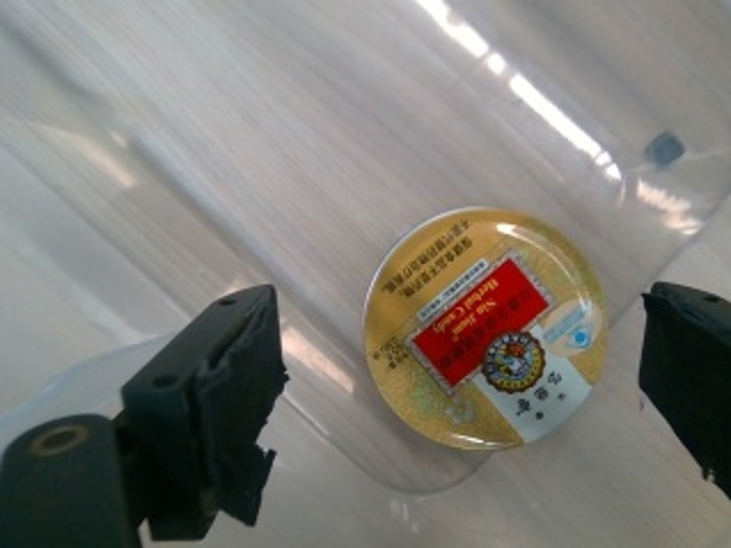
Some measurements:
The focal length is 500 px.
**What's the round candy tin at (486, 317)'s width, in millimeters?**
Probably around 68 mm.

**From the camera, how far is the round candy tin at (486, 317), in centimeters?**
Depth: 14.0 cm.

